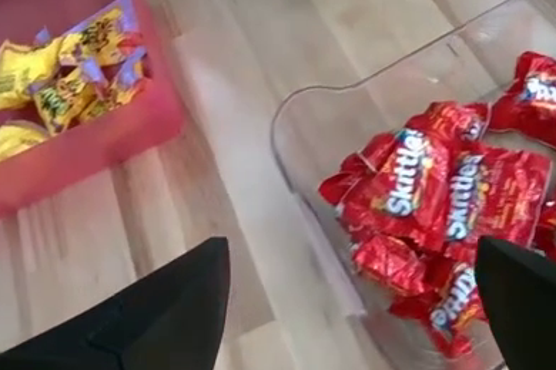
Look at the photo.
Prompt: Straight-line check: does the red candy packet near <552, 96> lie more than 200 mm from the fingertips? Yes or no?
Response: Yes

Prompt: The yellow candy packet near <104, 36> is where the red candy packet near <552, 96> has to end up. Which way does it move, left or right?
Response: Left

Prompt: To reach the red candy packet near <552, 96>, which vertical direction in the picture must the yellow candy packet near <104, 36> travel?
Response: Down

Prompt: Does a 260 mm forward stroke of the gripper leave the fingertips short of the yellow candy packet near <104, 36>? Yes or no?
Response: Yes

